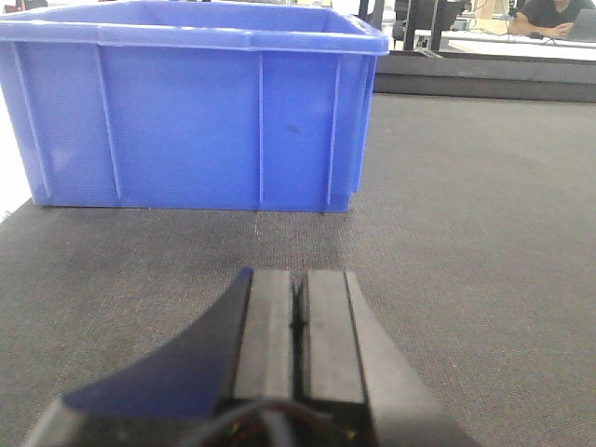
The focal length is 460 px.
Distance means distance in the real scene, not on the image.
Operator: Point <443, 383> and point <531, 150>: distance?
Robot: Straight line: 533 millimetres.
Operator: Can you see the blue bin? Return a boolean.
Robot: True
